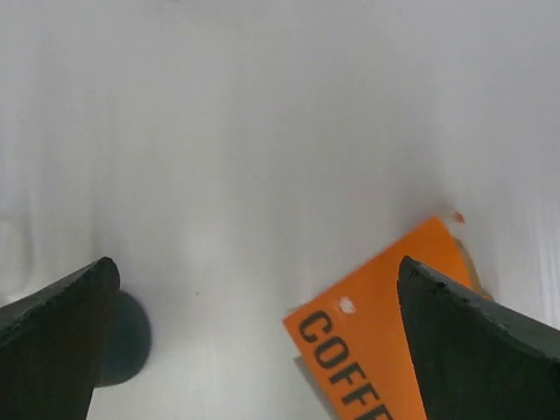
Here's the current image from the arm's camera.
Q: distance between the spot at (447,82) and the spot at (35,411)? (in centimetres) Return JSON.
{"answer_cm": 32.8}

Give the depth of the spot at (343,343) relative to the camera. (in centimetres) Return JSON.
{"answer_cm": 31.0}

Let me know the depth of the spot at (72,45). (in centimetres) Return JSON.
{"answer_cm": 48.4}

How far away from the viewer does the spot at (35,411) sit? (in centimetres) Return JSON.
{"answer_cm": 9.4}

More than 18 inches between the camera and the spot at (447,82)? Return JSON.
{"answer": false}

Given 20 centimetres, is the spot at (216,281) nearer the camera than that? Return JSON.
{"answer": false}

